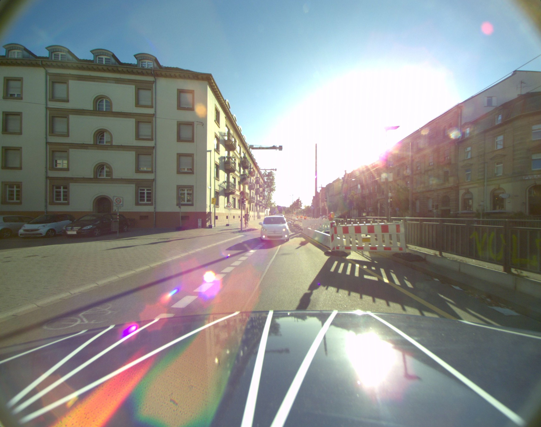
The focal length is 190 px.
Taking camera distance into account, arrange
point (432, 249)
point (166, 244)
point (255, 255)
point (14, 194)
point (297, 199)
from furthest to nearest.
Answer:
point (297, 199) > point (14, 194) > point (166, 244) > point (255, 255) > point (432, 249)

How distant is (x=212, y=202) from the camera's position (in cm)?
1899

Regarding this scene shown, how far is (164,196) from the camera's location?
1847 cm

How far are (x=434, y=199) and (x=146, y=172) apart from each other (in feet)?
150

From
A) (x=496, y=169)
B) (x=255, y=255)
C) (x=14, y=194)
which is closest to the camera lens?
(x=255, y=255)

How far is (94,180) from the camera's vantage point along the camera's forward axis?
1773 cm

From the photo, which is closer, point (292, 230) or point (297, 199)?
point (292, 230)

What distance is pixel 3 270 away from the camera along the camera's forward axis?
19.0 ft

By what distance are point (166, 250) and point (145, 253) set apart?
32.0 inches

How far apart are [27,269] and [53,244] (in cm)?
690

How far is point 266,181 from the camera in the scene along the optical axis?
254 feet

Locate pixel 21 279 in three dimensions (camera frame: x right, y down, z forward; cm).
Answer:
(-667, 171, 507)

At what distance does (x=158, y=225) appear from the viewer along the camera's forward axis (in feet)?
60.5

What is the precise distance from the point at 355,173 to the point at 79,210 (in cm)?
8335

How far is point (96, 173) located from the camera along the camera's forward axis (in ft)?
58.8

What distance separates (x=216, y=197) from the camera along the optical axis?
22.3m

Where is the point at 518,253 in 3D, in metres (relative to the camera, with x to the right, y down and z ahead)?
(4.22, 0.65, 3.25)

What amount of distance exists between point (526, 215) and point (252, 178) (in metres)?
43.1

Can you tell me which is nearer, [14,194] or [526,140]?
[14,194]

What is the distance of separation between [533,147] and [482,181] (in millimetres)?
5581

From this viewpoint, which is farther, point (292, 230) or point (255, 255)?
point (292, 230)

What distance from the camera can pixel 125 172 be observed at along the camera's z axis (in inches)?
712

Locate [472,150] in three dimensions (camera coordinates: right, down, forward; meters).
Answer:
(29.95, -9.71, 28.36)
